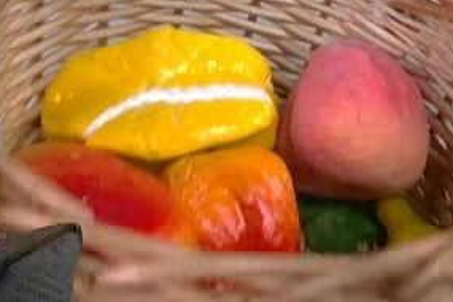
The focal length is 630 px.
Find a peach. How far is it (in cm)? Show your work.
Location: (353, 135)
Endpoints: (345, 198), (366, 45)
Size in the image = sqrt((366 - 345)**2 + (198 - 45)**2) = 154 px
Actual size ~ 6.0 cm
Distance from the camera = focal length * actual size / size in the image = 630 * 6.0 / 154 = 24.5 cm
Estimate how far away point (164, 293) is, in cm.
12.7
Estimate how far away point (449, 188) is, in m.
0.255
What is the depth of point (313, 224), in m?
0.257
